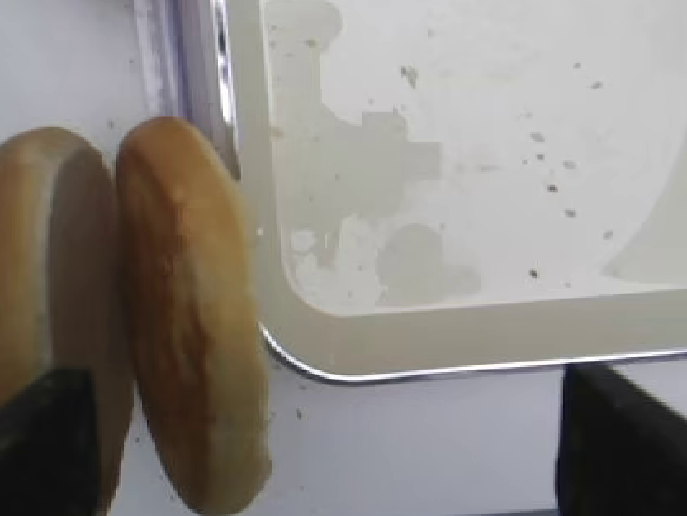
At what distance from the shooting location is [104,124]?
21.6 centimetres

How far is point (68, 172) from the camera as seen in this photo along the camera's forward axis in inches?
6.27

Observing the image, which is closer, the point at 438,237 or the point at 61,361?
the point at 61,361

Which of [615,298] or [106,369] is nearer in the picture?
[106,369]

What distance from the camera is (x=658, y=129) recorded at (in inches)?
8.94

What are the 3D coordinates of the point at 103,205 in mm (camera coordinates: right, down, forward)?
(-54, -12, 180)

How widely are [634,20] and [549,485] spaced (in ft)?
0.462

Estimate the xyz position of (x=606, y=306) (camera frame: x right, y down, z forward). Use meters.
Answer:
(0.075, 0.014, 0.235)

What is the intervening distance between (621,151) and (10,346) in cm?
16.8

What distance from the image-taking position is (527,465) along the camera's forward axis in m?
0.255

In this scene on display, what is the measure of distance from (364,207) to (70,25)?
0.301 ft

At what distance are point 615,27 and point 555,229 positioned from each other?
0.186 ft

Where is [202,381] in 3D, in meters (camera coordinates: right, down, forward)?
(-0.026, 0.023, 0.150)

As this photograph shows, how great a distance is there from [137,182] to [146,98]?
0.180 ft

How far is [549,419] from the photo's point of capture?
25.1 centimetres

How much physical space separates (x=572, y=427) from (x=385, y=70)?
128mm

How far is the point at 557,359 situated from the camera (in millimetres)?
217

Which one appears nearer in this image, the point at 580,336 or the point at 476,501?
the point at 580,336

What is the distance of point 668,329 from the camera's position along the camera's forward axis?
0.226 m

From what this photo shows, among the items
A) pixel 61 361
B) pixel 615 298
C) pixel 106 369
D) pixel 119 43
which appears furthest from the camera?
pixel 615 298

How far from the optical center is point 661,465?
0.295 feet

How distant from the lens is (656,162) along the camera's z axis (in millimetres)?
230

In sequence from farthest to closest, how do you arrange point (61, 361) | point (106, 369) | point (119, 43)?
point (119, 43)
point (106, 369)
point (61, 361)
